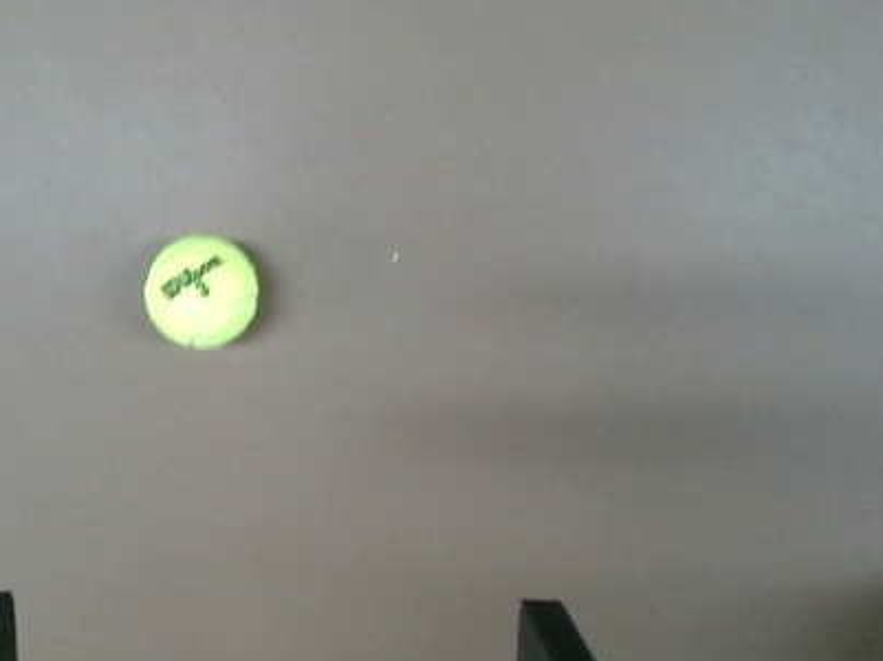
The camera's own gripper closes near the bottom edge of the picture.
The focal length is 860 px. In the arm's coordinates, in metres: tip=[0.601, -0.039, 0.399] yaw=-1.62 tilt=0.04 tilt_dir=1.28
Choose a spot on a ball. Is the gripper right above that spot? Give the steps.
Ball: pixel (199, 289)
Going straight down, the gripper lands at: (333, 371)
Offset right in the image: about -0.076 m
Offset up in the image: about 0.057 m
Image right, in the arm's axes = (cos(yaw), sin(yaw)) = (cos(-1.62), sin(-1.62)) = (-0.049, -0.999)
Image up, in the arm's axes = (-sin(yaw), cos(yaw)) = (0.999, -0.049)
Move = offset right * image right + offset up * image up = -0.076 * (-0.049, -0.999) + 0.057 * (0.999, -0.049) = (0.061, 0.073) m
Goal = tip + move = (0.601, -0.039) + (0.061, 0.073) = (0.662, 0.034) m
Distance to move = sqrt(0.061^2 + 0.073^2) = 0.095 m
Lined up (within 0.02 m)? 0.095 >= 0.02, so no
